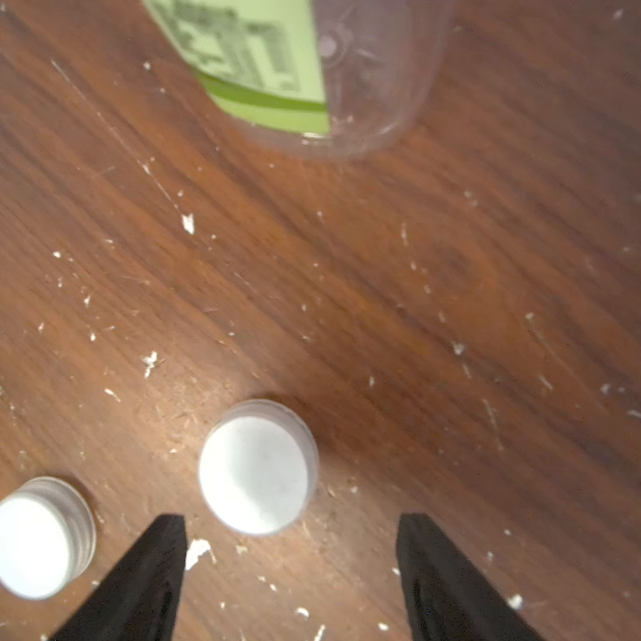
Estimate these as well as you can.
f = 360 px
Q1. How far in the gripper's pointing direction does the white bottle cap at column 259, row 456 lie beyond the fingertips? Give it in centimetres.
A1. 2.5 cm

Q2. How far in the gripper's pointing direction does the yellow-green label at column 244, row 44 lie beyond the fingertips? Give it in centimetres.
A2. 1.9 cm

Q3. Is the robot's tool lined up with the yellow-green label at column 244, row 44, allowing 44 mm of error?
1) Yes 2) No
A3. 2

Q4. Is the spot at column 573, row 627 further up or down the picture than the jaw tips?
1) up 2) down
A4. 2

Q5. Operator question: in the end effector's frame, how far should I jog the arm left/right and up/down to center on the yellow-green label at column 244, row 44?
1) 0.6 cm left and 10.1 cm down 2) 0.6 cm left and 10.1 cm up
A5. 2

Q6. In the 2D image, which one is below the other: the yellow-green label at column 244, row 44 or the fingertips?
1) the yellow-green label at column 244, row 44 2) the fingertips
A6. 2

